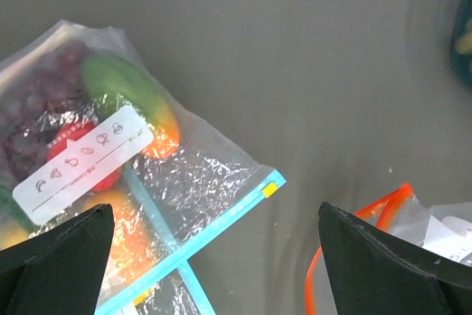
Prompt: Give your best guess for how wide the white label at pixel (90, 157) is. Answer in cm. Roughly is fine.
Response: about 4 centimetres

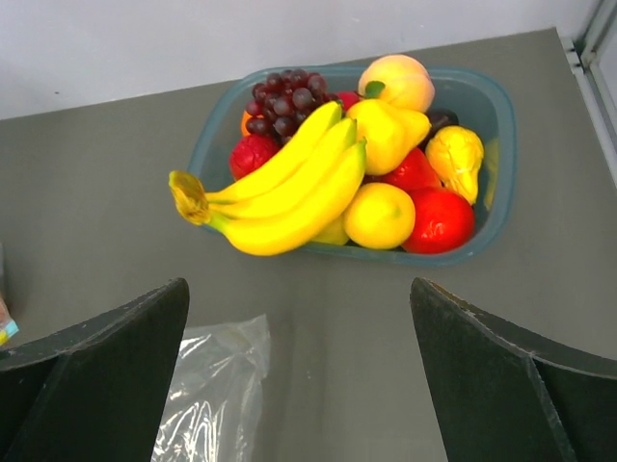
Prompt: Give your best guess for how wide the yellow lemon at pixel (380, 216) is. Answer in cm. Roughly is fine.
Response: about 6 centimetres

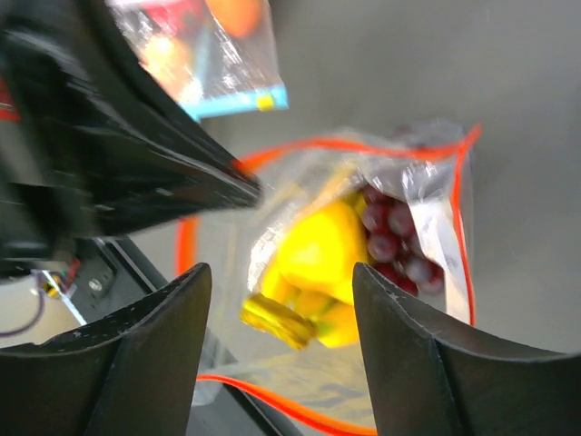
Prompt: Give your best guess for how wide the yellow fruit at pixel (321, 249) is. Answer in cm. Roughly is fine.
Response: about 7 centimetres

